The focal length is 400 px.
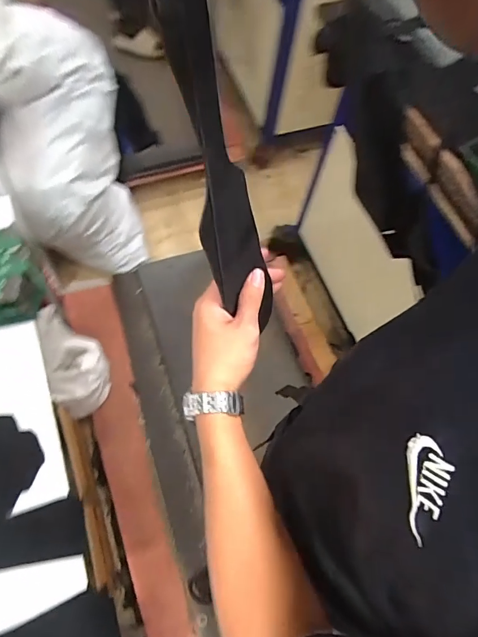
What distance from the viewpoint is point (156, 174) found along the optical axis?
1.977m

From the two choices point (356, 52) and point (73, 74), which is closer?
point (356, 52)

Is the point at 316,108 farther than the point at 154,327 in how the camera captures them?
Yes

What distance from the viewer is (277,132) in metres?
2.210

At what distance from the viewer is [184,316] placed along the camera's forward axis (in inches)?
62.52

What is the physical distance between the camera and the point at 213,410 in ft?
1.169

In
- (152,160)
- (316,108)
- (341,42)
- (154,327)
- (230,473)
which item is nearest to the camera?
(230,473)

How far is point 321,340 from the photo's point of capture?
1.669 m

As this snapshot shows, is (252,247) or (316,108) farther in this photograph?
(316,108)

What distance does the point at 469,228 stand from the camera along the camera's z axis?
2.468 feet

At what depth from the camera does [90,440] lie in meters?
1.411

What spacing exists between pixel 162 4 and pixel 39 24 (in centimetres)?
131.6

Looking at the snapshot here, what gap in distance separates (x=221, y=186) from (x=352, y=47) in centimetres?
77.2

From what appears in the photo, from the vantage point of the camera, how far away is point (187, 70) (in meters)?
0.255

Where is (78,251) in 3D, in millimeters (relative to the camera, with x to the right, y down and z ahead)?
(-696, -277, 1702)

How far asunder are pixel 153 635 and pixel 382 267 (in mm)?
1353

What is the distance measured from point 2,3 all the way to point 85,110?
30.6 centimetres

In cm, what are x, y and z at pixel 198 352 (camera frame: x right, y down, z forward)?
(-4.0, 3.5, 37.1)

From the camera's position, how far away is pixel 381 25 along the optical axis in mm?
945

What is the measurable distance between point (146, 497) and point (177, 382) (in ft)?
1.504

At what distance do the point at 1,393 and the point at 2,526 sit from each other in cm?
28.2

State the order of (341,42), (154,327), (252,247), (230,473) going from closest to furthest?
1. (230,473)
2. (252,247)
3. (341,42)
4. (154,327)

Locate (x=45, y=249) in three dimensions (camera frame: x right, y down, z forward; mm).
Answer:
(-804, -276, 1617)
